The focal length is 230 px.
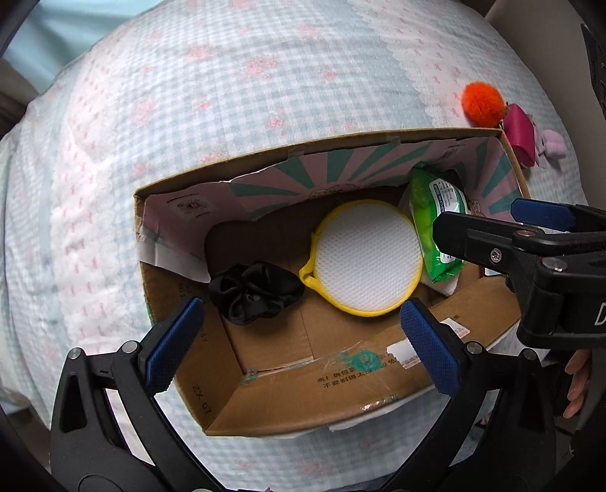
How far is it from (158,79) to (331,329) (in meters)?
0.413

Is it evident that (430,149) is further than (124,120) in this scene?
No

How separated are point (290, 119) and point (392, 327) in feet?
0.812

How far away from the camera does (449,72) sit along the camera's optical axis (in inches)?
11.12

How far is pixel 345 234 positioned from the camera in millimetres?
198

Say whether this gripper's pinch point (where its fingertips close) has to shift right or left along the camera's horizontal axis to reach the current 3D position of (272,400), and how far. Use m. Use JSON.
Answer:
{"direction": "left", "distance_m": 0.023}

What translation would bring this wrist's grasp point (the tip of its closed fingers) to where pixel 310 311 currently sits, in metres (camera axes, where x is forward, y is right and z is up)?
(0.078, 0.007, -0.037)

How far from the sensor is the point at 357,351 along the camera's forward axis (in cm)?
18.3

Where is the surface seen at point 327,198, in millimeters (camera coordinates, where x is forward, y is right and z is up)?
(222, 24, 34)

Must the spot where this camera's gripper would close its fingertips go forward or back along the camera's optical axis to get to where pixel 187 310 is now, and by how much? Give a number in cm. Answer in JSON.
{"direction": "back", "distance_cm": 3.4}

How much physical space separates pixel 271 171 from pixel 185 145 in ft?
0.517

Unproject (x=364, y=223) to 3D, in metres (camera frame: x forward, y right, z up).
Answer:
(0.200, 0.054, 0.010)

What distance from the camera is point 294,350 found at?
20.1 centimetres

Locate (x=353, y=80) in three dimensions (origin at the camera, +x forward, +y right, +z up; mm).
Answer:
(260, 68, 208)

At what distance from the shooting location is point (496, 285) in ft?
0.596

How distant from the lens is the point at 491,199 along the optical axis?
18.5cm

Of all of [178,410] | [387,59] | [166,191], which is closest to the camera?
[166,191]

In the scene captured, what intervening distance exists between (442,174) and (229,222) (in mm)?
222

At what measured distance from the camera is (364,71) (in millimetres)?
265

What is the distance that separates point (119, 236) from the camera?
0.700ft

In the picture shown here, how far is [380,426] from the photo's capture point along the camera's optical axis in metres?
0.194

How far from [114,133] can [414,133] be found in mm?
372

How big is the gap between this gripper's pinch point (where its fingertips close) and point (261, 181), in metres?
0.081

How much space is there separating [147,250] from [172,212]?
3.7cm

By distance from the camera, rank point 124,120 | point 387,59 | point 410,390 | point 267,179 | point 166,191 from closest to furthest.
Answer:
point 410,390, point 166,191, point 267,179, point 124,120, point 387,59

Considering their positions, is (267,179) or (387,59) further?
(387,59)

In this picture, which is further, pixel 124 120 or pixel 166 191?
pixel 124 120
